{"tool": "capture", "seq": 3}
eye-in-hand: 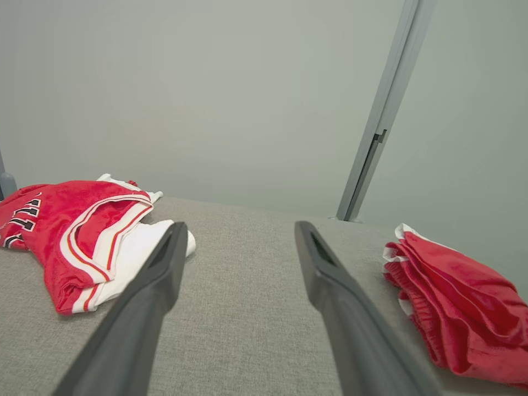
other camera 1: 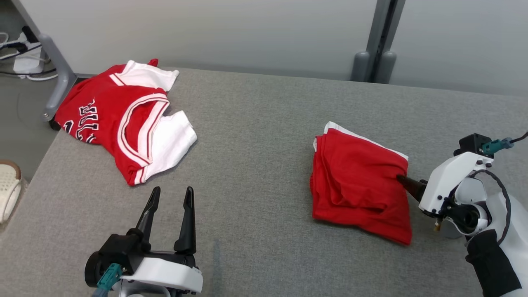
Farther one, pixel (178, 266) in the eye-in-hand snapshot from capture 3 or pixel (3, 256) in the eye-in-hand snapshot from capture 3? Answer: pixel (3, 256) in the eye-in-hand snapshot from capture 3
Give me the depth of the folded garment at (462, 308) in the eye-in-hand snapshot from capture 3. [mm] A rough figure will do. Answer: 232
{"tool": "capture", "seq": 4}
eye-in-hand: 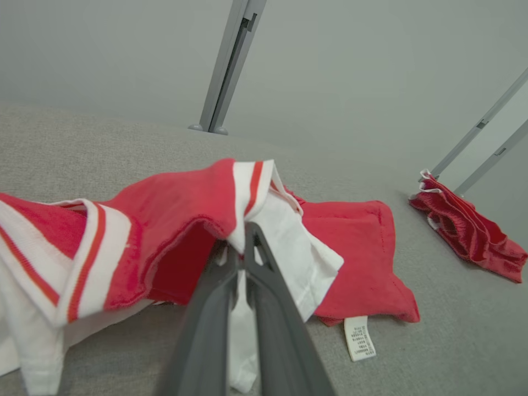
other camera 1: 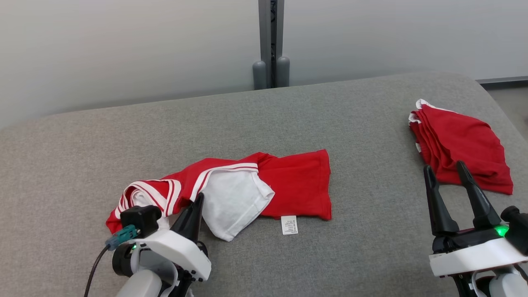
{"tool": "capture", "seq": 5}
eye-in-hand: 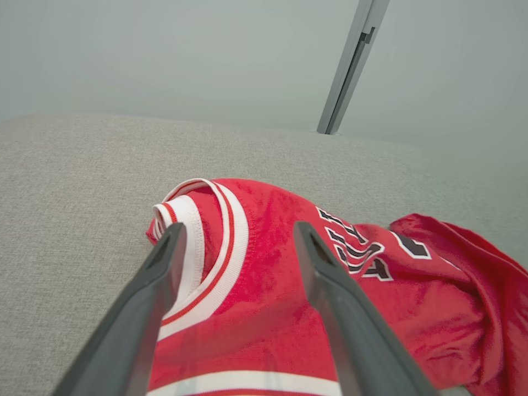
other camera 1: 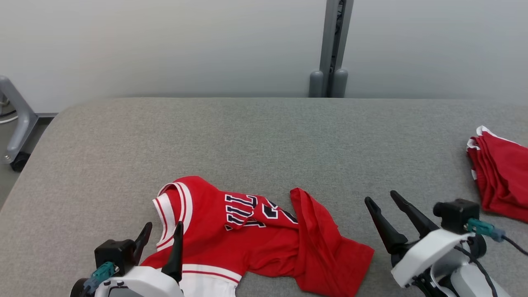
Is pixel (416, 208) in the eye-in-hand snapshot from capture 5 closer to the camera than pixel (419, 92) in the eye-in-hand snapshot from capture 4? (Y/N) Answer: Y
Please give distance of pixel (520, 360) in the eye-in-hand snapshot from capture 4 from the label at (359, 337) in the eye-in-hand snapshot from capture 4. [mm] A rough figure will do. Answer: 228
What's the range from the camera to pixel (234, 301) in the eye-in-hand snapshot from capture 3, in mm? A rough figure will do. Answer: 261
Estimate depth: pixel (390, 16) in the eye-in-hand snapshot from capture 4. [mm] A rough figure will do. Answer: 675
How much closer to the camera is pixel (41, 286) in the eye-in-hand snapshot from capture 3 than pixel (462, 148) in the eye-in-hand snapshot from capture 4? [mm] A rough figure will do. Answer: 884
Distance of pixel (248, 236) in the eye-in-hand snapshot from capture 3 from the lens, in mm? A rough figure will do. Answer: 381
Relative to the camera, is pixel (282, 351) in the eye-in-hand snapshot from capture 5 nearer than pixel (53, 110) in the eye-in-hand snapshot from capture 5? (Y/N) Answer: Y
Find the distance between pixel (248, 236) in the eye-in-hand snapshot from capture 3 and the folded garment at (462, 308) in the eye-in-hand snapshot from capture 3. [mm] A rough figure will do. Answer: 246
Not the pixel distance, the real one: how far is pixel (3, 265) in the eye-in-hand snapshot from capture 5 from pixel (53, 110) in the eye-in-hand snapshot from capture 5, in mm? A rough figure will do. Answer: 623
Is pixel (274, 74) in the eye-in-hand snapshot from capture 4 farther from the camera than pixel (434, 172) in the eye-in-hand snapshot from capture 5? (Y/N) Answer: Y
